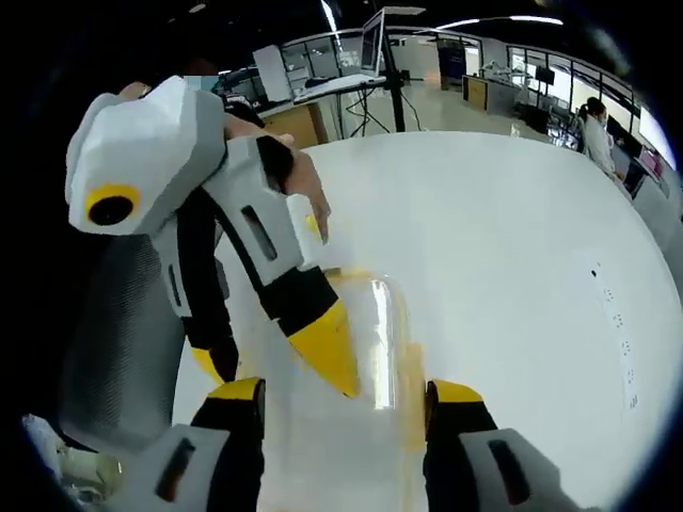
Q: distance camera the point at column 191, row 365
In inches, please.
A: 8.7
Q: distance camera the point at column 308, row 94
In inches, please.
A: 20.5
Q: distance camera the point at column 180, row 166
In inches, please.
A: 2.5
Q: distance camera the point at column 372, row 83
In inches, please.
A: 18.6
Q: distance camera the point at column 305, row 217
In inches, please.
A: 3.8
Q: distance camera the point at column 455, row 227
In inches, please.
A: 10.4
